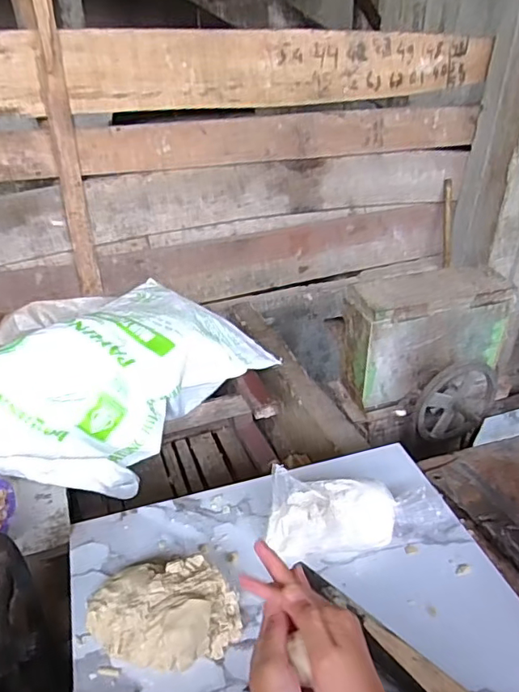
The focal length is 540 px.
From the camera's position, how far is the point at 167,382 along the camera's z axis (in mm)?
1145

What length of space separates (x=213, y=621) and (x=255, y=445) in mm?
797

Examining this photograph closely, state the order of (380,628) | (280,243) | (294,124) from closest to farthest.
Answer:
1. (380,628)
2. (294,124)
3. (280,243)

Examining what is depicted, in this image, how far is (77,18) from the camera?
2.277 meters

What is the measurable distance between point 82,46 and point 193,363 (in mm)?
773

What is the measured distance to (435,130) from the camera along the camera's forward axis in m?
1.851

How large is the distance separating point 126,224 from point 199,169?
25.5cm

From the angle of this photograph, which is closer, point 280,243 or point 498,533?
point 498,533

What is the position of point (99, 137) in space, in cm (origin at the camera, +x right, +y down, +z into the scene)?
(-40.3, -51.1, 149.0)

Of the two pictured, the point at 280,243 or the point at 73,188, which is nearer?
the point at 73,188

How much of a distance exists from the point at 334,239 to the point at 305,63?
0.512 meters

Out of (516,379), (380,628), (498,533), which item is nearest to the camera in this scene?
(380,628)

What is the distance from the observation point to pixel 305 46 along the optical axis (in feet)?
5.169

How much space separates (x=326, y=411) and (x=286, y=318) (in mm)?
671

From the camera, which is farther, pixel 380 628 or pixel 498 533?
pixel 498 533

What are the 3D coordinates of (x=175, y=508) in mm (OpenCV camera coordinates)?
(-117, 228, 722)

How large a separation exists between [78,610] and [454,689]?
423mm

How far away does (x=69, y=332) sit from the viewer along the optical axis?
116.0 cm

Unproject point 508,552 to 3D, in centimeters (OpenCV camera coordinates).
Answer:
(31.0, 25.6, 62.0)

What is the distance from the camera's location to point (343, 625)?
1.093 feet

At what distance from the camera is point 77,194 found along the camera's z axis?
4.947 feet

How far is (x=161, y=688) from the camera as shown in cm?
50.6

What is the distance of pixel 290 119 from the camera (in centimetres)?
163.7
